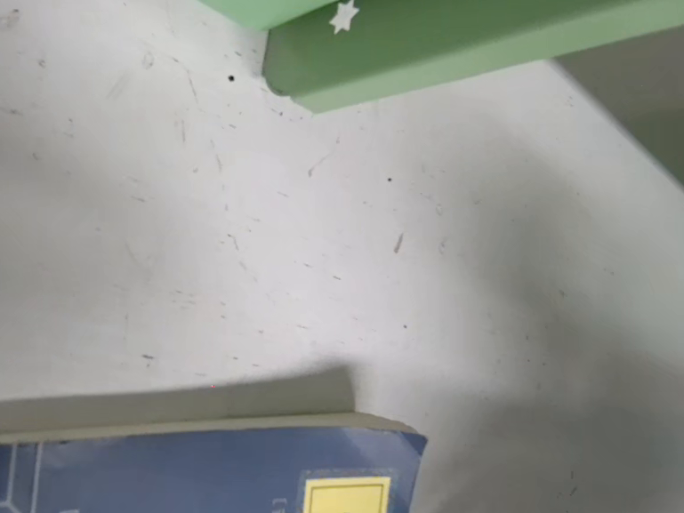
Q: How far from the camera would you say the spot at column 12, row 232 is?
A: 123 mm.
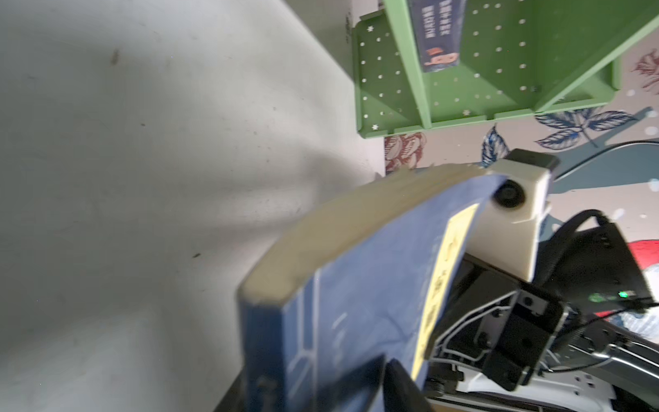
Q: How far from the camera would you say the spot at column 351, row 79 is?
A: 496 mm.
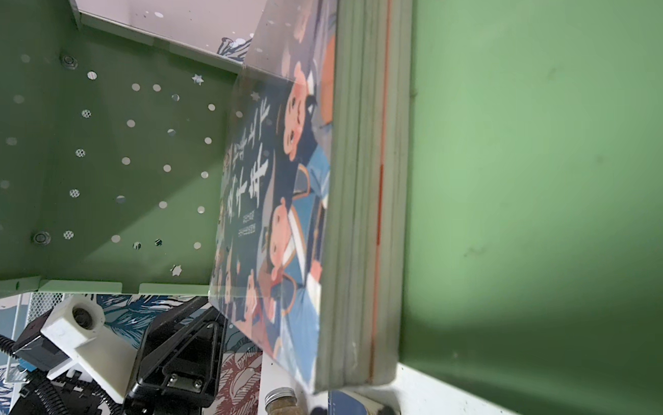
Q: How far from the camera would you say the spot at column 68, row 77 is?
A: 284 mm.
